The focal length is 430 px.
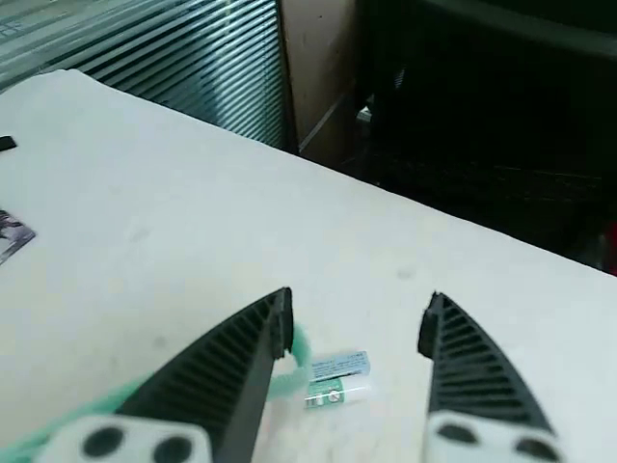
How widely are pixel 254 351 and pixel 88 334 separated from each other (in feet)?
1.17

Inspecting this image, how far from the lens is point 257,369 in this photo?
103mm

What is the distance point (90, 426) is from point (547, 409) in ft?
1.28

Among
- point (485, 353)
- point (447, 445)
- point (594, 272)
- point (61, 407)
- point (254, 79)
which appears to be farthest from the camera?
point (254, 79)

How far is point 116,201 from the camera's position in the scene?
51.3 centimetres

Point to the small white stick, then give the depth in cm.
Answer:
(337, 379), 35.5 cm

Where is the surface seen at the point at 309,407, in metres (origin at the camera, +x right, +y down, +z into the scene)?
(-0.007, 0.144, 0.356)

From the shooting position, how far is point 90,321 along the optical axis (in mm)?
405

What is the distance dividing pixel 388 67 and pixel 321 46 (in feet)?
2.39

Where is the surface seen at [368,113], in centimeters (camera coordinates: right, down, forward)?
(9.9, -23.4, 85.7)

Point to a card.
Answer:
[12,232]

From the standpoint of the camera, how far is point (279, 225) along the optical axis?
497 millimetres

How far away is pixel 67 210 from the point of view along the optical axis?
499 millimetres

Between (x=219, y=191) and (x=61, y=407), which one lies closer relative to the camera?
(x=61, y=407)

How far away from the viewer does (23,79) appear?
28.02 inches

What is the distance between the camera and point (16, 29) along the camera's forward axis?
68.5 centimetres

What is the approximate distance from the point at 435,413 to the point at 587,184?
2.355ft

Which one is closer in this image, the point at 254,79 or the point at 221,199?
the point at 221,199

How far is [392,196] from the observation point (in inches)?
21.05
